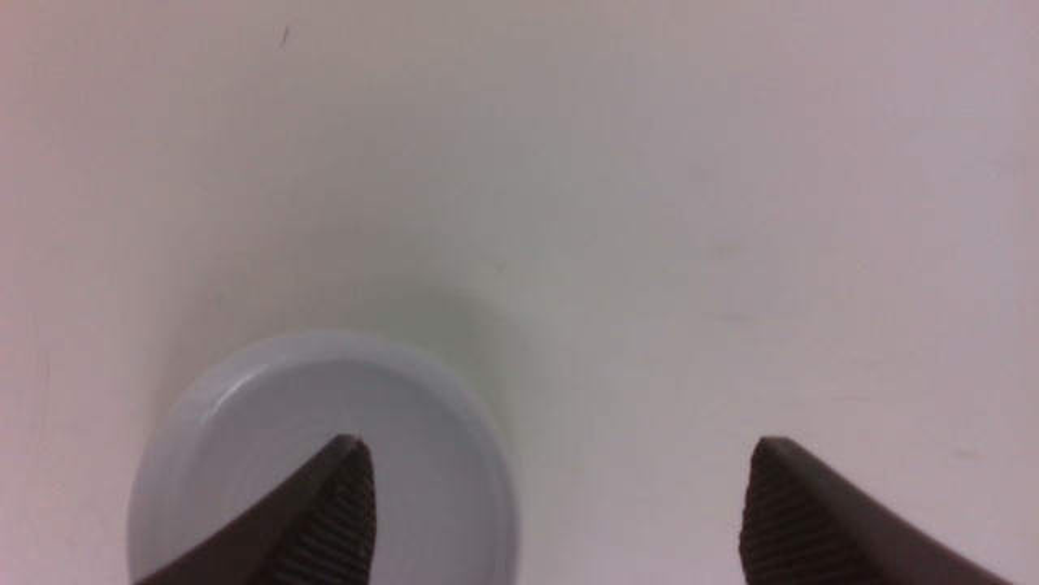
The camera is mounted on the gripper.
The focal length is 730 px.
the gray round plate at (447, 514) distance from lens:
0.34 m
